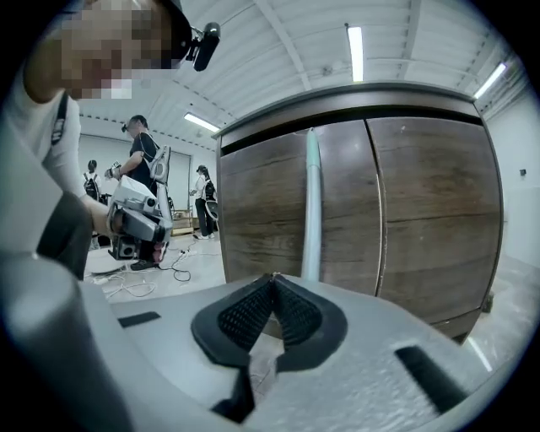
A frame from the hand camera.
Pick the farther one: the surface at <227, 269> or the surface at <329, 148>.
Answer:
the surface at <227, 269>
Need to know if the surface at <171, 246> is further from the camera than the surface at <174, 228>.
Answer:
no
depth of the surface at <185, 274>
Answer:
0.933 metres
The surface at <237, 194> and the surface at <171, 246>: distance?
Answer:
2.342 metres
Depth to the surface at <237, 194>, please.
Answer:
0.327 metres
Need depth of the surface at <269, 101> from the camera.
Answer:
2.333 metres
